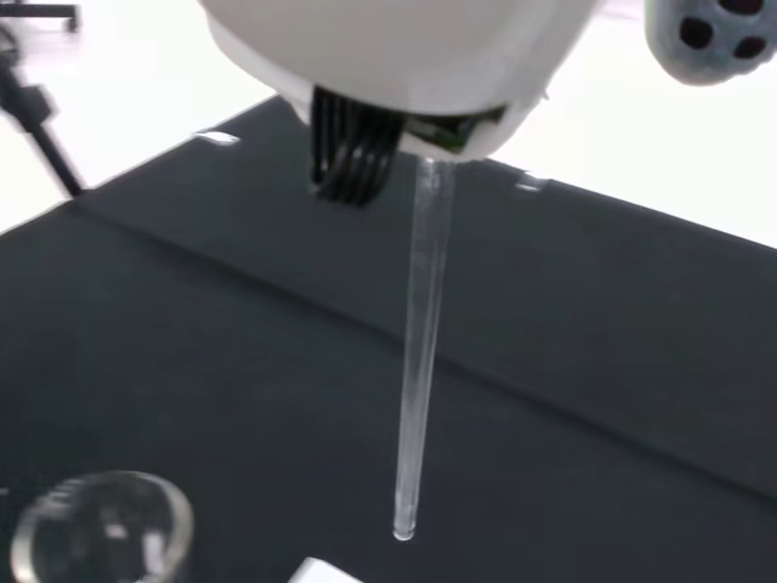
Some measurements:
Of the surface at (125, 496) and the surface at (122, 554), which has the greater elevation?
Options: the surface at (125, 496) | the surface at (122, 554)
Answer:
the surface at (125, 496)
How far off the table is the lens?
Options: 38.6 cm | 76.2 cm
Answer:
38.6 cm
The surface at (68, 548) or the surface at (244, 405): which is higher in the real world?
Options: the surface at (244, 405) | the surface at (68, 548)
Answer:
the surface at (68, 548)
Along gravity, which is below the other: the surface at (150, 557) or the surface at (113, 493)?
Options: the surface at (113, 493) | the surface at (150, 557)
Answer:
the surface at (150, 557)
